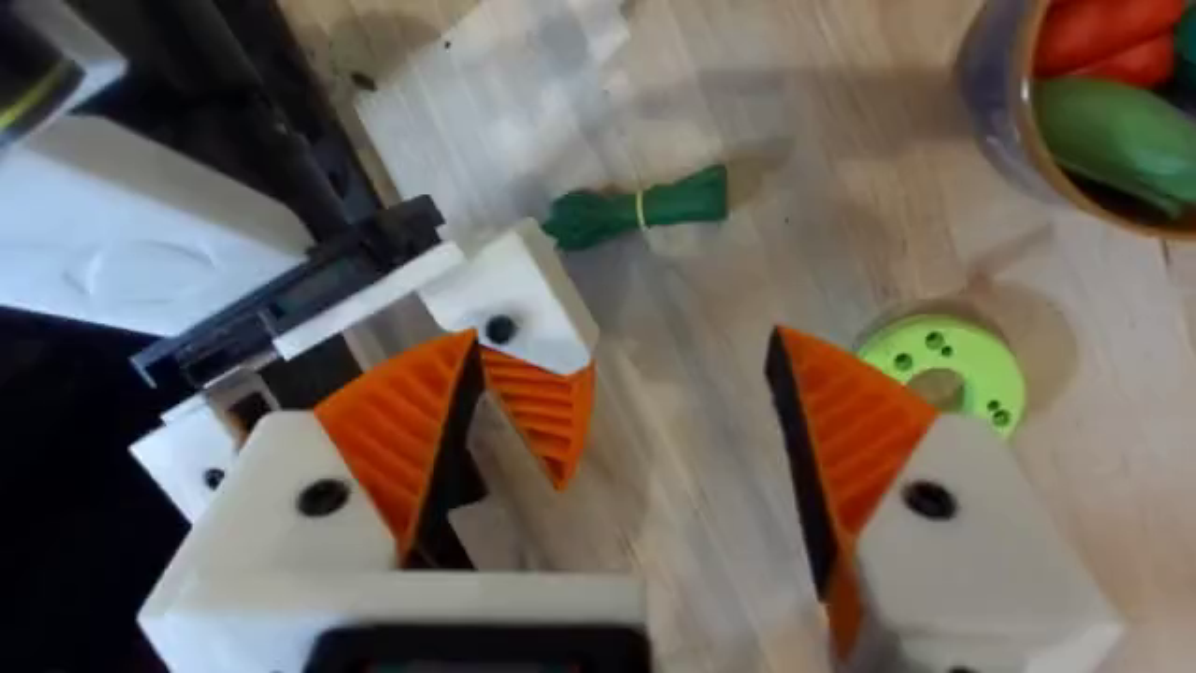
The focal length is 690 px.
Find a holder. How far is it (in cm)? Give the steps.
Position in the image: (965, 350)
Edges: (881, 327), (1025, 399)
Apparent size = sqrt((1025 - 881)**2 + (399 - 327)**2) = 161 px
True size ~ 8.1 cm
Distance = focal length * true size / apparent size = 690 * 8.1 / 161 = 34.7 cm
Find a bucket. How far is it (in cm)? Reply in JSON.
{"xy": [995, 114], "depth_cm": 28.3}
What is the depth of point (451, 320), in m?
0.225
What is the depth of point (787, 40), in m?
0.341
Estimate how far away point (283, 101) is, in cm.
36.7
